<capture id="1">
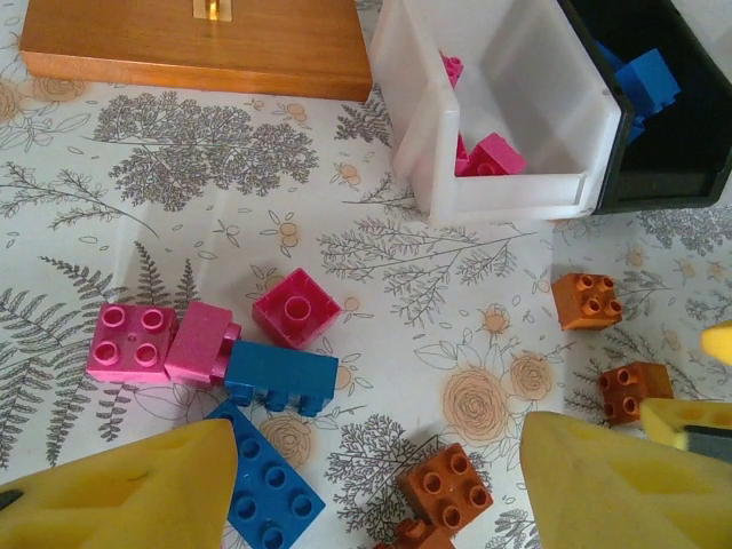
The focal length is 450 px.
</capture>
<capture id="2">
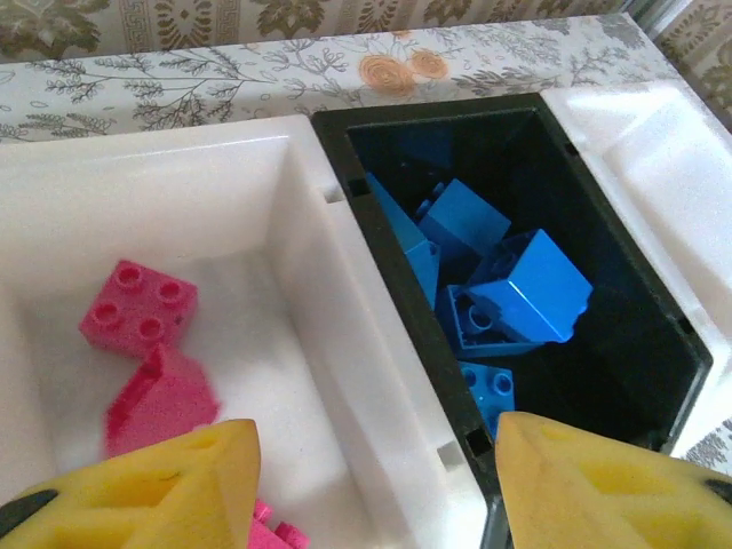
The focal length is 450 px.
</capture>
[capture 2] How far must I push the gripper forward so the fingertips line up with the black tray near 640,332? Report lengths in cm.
Roughly 9.0 centimetres

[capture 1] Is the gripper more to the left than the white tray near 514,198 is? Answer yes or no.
Yes

